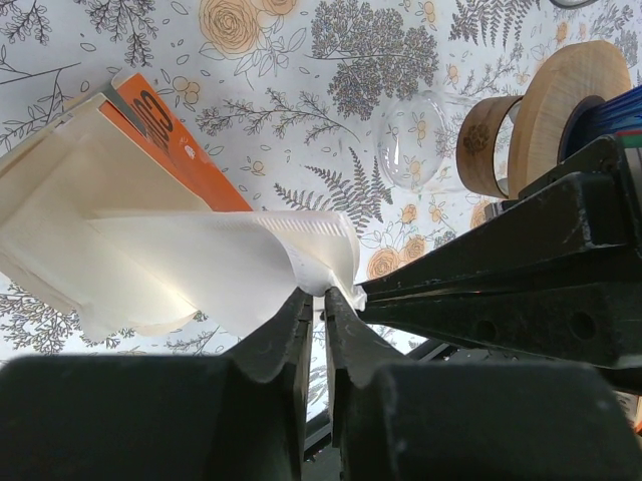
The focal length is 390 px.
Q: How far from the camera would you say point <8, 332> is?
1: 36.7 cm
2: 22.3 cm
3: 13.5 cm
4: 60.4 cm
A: 2
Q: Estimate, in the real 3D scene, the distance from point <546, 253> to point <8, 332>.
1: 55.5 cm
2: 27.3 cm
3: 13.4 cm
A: 2
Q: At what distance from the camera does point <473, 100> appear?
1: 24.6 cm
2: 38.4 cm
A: 2
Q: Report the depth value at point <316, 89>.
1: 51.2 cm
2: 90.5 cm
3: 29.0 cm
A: 3
